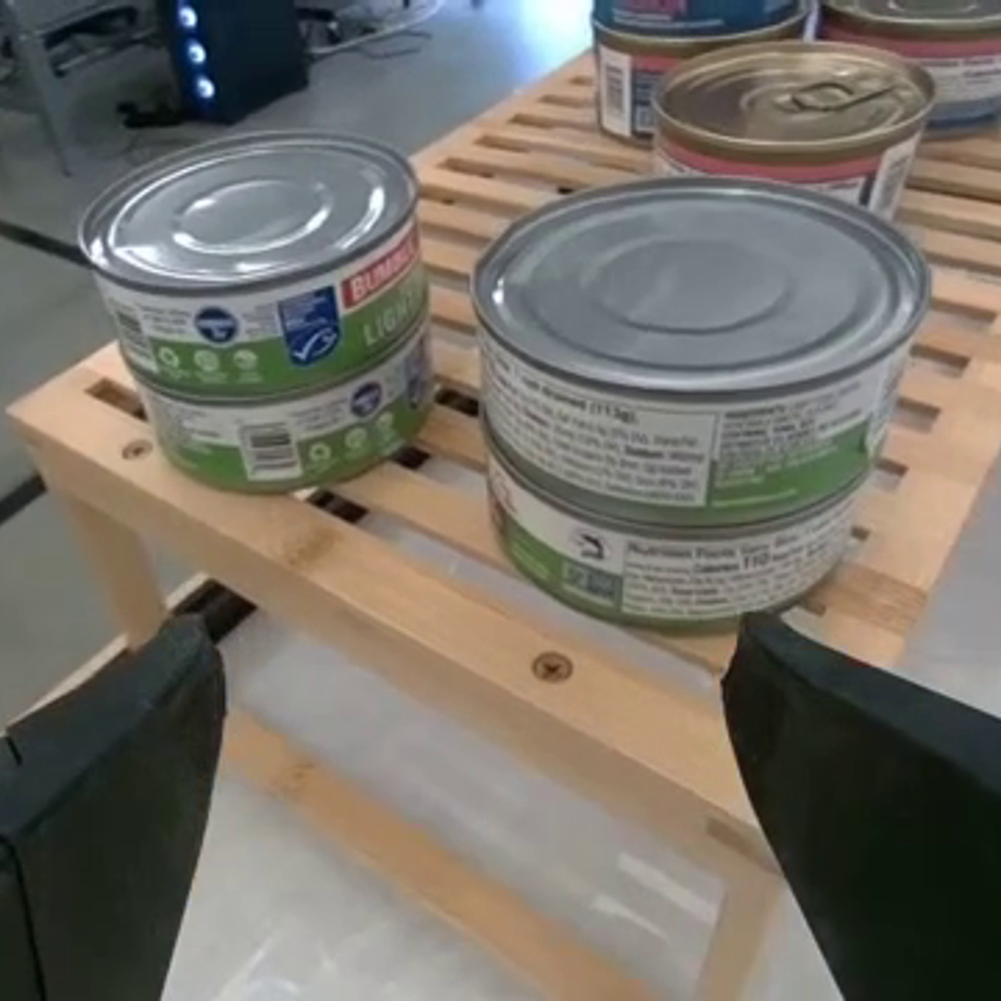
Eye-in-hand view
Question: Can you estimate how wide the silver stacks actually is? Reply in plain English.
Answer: Approximately 3.0 in.

